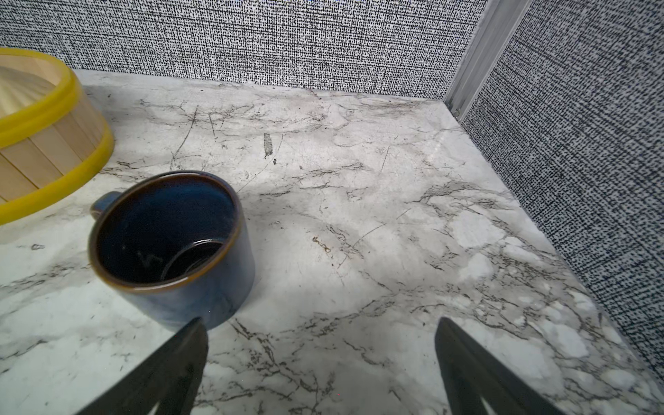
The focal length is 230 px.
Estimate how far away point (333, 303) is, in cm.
17.2
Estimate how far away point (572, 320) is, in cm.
18.5
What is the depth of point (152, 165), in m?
0.240
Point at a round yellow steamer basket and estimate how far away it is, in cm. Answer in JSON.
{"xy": [56, 137], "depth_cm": 18.7}
